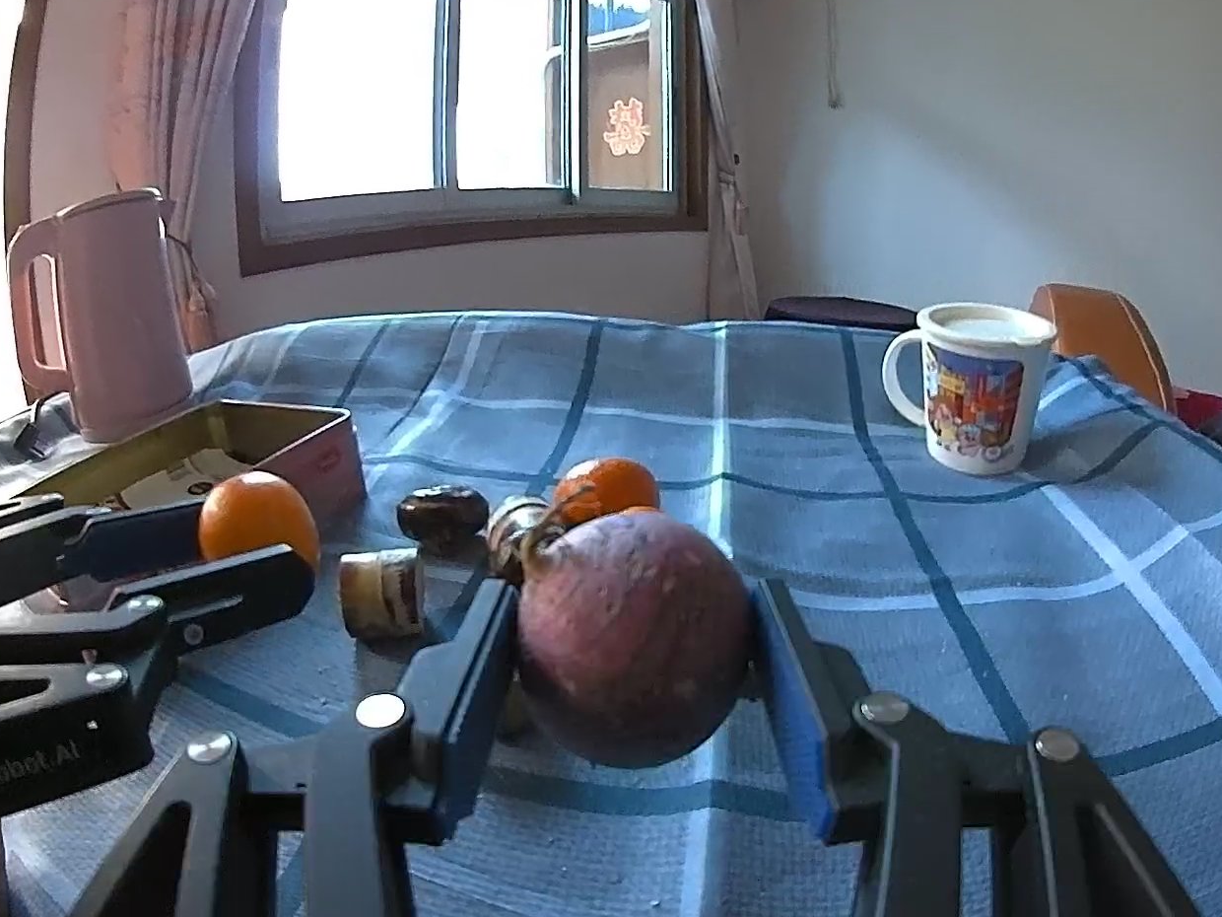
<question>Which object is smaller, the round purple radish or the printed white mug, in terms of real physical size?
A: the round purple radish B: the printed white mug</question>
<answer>A</answer>
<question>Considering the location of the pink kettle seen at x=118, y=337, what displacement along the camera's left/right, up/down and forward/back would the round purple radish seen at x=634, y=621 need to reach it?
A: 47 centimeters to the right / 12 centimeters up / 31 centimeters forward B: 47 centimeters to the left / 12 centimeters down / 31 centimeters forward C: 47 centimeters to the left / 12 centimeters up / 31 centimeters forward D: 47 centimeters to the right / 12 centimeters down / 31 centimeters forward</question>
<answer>C</answer>
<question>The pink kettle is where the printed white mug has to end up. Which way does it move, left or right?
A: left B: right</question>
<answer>A</answer>
